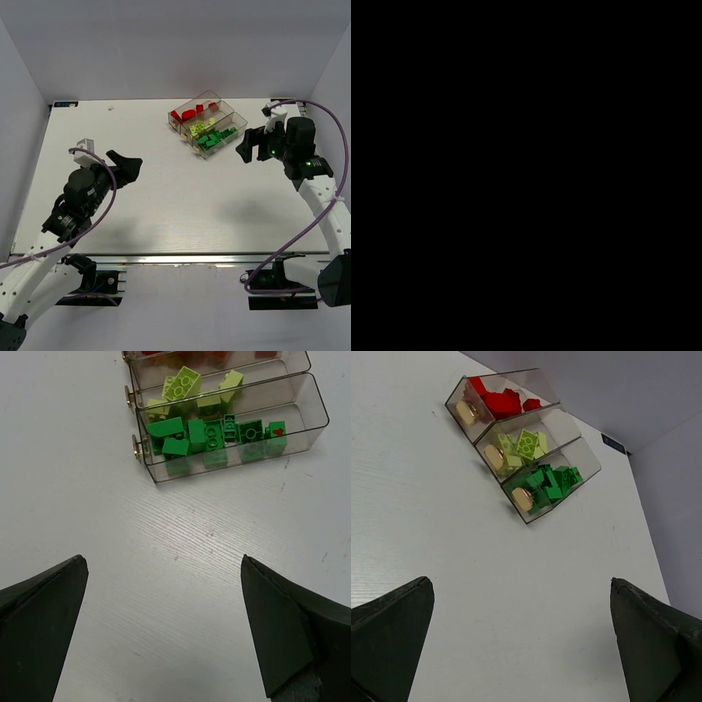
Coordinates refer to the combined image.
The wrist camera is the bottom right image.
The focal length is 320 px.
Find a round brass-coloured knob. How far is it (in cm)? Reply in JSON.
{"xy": [523, 498], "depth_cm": 49.8}
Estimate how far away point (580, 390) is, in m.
0.714
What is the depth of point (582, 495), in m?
0.687
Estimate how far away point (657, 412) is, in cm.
80.7
